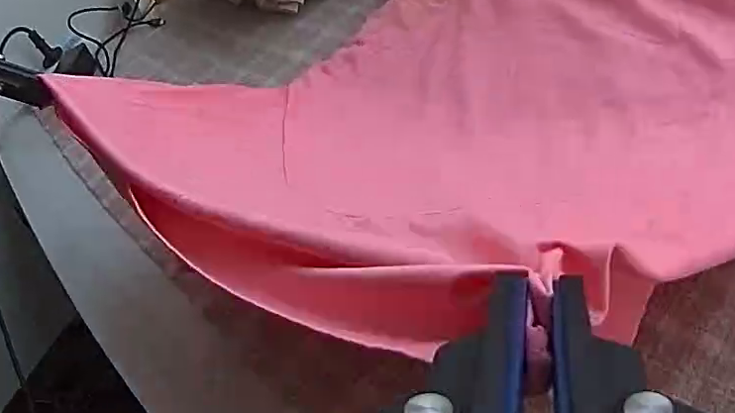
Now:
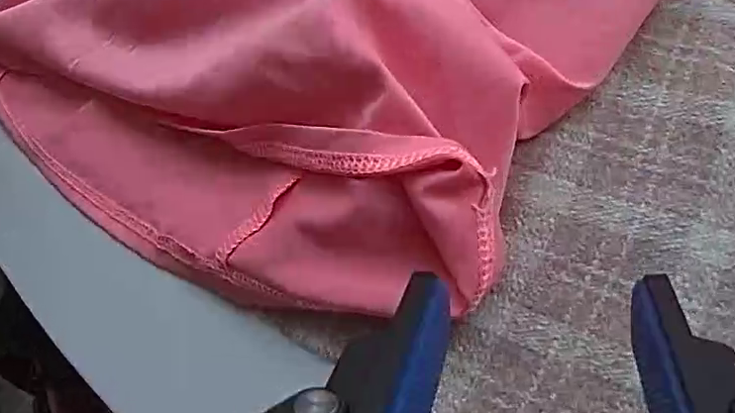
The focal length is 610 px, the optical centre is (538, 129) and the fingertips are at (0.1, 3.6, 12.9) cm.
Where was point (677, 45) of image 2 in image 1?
[730, 387]
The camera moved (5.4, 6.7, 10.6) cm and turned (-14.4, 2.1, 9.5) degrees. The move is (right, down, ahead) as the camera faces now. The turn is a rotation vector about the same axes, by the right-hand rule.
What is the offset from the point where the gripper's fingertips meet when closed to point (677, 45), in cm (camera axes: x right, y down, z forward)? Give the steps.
Same point in image 1: (730, 387)
Lens distortion: too large to triangulate
Depth by eye ~ 19.1 cm
Right of the camera = (x - centre x) * depth / focal length = (677 - 538) * 19.1 / 610 = 4.4 cm
Down from the camera = (y - centre y) * depth / focal length = (45 - 129) * 19.1 / 610 = -2.6 cm
From the fingertips = (right, down, depth) - fingertips = (4.4, -2.6, 19.1) - (0.1, 3.6, 12.9) = (4.3, -6.2, 6.2) cm
Between the fingers? no
